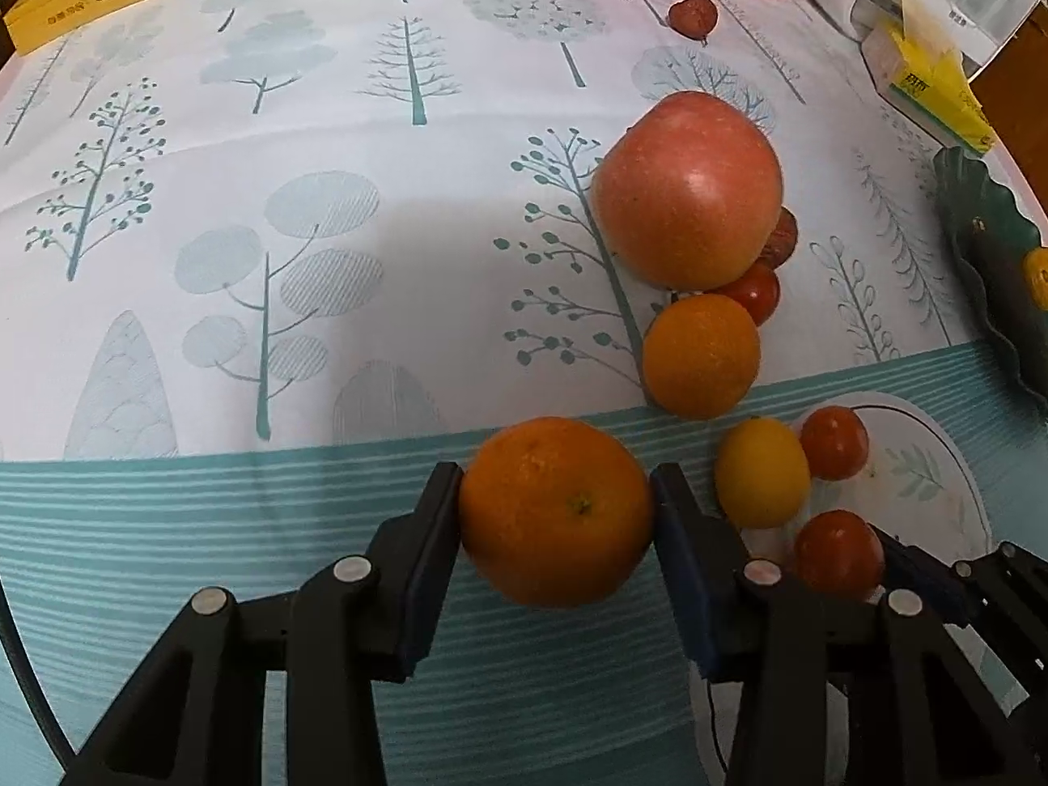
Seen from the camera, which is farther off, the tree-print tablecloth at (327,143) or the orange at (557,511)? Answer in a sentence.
The tree-print tablecloth is the more distant one.
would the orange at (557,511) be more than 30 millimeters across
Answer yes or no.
yes
